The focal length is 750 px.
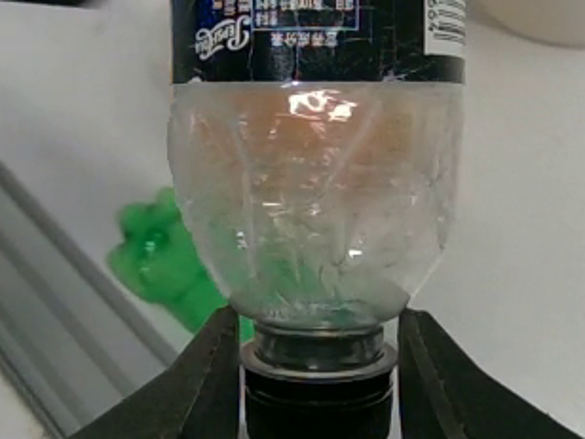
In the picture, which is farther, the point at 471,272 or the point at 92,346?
the point at 92,346

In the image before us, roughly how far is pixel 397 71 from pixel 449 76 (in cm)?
1.1

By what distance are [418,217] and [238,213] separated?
2.8 centimetres

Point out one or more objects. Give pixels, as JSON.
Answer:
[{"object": "clear labelled bottle", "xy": [318, 35]}]

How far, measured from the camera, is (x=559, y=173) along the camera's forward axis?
37.2cm

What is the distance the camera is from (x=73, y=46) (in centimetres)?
53.5

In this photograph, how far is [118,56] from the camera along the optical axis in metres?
0.516

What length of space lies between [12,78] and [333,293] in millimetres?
491

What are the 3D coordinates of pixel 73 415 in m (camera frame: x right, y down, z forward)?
(-0.121, 0.108, 0.420)

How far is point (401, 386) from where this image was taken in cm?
13.5

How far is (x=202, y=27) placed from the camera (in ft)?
0.372

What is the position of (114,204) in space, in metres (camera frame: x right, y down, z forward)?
(-0.109, -0.009, 0.466)

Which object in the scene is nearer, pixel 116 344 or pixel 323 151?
pixel 323 151

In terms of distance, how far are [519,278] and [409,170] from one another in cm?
26.7

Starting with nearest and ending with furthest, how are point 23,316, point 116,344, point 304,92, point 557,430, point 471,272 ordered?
1. point 557,430
2. point 304,92
3. point 471,272
4. point 116,344
5. point 23,316

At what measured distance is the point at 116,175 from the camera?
47.4cm

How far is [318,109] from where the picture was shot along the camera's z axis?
0.107m

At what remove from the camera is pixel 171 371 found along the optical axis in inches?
4.37
